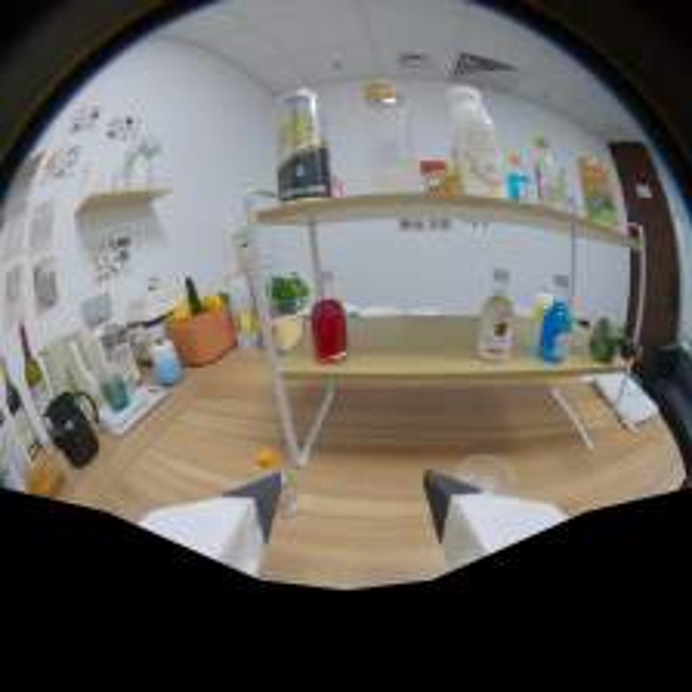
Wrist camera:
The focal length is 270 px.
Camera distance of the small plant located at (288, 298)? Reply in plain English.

Looks like 57.4 in.

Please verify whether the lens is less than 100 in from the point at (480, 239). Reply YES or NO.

YES

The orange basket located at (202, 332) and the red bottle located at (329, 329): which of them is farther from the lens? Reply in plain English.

The orange basket.

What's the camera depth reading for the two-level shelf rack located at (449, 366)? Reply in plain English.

Depth: 10.5 in.

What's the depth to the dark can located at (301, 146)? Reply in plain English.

The dark can located at (301, 146) sits about 8.0 in away.

